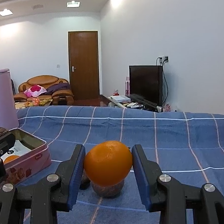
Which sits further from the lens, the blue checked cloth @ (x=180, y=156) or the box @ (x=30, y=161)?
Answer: the blue checked cloth
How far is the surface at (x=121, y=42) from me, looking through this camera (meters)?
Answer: 2.79 meters
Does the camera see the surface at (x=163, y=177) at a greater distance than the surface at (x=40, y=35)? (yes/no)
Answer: no
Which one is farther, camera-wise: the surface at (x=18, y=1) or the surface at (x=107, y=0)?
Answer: the surface at (x=107, y=0)
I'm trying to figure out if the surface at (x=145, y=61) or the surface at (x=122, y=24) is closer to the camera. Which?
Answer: the surface at (x=145, y=61)
